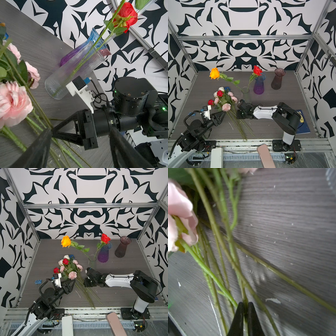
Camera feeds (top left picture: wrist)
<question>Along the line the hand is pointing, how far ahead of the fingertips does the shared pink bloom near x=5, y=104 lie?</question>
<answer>0.039 m</answer>
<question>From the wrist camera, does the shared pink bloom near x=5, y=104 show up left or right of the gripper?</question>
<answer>Left</answer>
